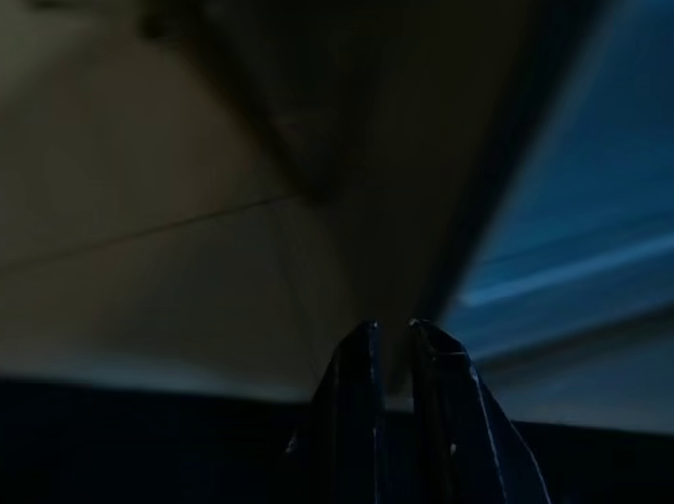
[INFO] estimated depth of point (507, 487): 7 centimetres.
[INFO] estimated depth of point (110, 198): 85 centimetres.
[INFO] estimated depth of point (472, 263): 33 centimetres.
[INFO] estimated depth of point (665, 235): 47 centimetres.
